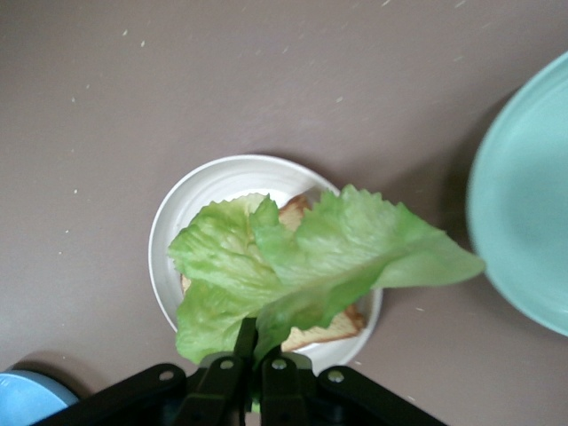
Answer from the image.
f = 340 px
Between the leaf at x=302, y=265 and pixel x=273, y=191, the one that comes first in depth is the leaf at x=302, y=265.
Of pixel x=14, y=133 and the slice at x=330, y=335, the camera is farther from pixel x=14, y=133.
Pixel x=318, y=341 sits 27.8 cm from the camera.
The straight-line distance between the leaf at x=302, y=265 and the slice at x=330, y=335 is 13.7 cm.
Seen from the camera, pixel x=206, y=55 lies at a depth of 27.4 cm.
